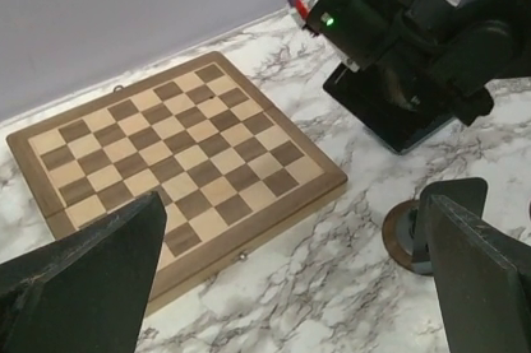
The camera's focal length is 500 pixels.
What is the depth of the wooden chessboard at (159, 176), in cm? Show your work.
True span ~ 28.5 cm
Edges: (57, 237), (276, 108)
Apparent span = sqrt((276 - 57)**2 + (237 - 108)**2) = 254 px
Distance = focal length * true span / apparent span = 500 * 28.5 / 254 = 56.1 cm
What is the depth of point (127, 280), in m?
0.123
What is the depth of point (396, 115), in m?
0.468
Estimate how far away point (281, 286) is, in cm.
50.1
